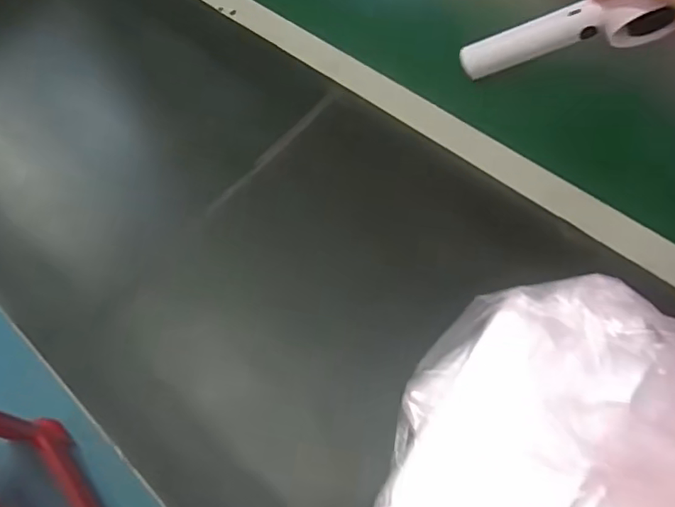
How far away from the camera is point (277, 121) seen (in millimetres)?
464

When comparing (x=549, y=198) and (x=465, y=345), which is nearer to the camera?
(x=465, y=345)

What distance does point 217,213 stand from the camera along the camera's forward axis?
0.429 metres

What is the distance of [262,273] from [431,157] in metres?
0.158

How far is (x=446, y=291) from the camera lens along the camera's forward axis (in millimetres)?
428

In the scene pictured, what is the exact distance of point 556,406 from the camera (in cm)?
32.0

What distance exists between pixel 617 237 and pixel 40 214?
0.428 metres

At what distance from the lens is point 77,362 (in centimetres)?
37.1

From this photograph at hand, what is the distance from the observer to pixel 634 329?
0.338 metres

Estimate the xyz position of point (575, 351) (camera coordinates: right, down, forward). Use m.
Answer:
(0.132, 0.053, 0.328)

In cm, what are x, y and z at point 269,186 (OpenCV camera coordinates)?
(-5.4, -5.3, 43.2)

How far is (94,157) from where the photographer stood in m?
0.471

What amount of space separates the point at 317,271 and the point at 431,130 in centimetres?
14.3

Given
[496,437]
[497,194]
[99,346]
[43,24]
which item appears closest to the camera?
[496,437]

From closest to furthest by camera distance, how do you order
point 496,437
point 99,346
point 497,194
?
point 496,437 → point 99,346 → point 497,194

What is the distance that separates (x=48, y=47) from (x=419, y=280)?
16.59 inches

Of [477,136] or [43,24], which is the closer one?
[477,136]

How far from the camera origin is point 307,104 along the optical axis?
18.27 inches

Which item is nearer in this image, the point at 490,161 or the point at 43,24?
the point at 490,161

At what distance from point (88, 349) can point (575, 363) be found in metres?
0.305

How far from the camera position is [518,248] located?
0.418 meters

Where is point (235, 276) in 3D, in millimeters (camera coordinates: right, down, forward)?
(-78, 16, 423)

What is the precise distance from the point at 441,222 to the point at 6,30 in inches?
18.48
